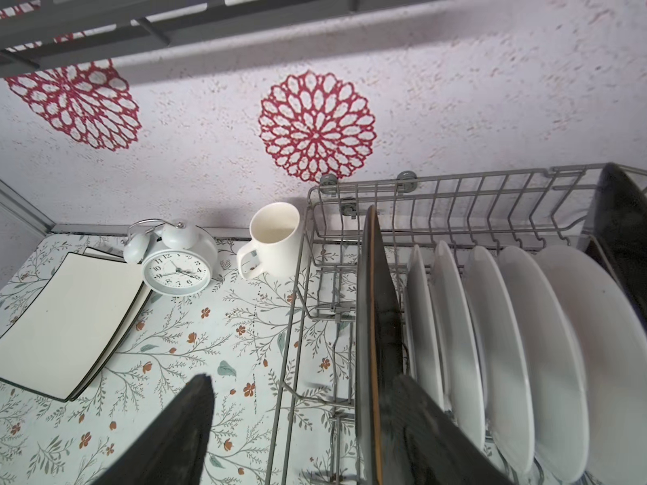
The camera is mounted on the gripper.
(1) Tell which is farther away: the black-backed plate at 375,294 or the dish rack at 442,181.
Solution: The dish rack
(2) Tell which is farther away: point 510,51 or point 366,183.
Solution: Point 366,183
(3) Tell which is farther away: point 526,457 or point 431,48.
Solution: Point 431,48
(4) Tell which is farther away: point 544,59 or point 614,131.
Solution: Point 614,131
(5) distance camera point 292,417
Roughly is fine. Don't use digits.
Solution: Thirty-four centimetres
